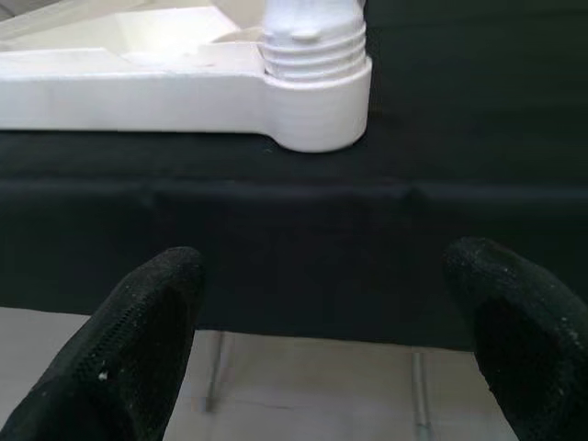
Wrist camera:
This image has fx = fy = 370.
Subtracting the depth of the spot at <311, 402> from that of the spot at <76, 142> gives -22.8 in.
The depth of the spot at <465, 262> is 3.4 in.
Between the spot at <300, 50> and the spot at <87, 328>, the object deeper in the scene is the spot at <300, 50>.
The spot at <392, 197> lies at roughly 7.2 in from the camera.
